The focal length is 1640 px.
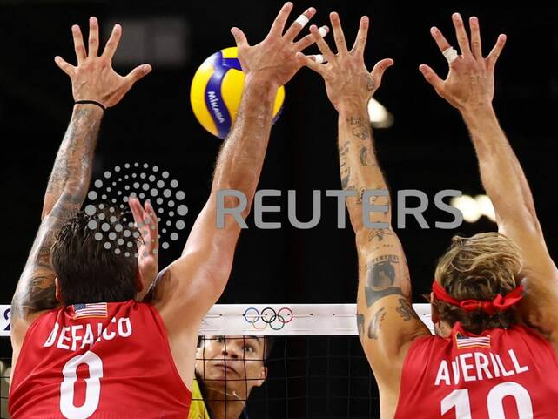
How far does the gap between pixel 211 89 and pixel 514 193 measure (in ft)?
9.20

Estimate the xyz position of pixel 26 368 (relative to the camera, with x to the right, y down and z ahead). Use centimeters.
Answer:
(-95, 60, 620)

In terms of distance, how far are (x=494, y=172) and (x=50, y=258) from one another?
74.2 inches

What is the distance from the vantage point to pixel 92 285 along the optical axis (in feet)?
21.2

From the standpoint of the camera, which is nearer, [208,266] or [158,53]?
[208,266]

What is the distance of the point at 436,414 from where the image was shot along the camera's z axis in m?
5.47

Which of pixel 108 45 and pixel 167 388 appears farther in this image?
pixel 108 45

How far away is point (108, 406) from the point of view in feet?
19.3

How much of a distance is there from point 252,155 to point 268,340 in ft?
12.7

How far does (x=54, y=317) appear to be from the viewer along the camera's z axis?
640 cm

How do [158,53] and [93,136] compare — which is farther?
[158,53]

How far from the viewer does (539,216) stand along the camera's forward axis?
776 inches

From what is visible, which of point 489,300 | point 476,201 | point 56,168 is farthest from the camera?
point 476,201

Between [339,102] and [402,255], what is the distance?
3.66ft

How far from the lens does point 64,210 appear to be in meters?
7.39

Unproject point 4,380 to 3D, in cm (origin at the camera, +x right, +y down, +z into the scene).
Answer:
(-314, 195, 1875)

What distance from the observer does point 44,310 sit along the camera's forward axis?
6731mm

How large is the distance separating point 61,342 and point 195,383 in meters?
3.35

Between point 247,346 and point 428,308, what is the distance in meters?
1.92

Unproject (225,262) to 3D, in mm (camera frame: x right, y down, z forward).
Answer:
(-218, 218, 6730)

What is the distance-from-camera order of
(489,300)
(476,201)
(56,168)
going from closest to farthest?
(489,300)
(56,168)
(476,201)

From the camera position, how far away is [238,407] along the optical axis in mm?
10077

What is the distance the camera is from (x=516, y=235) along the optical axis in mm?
6433
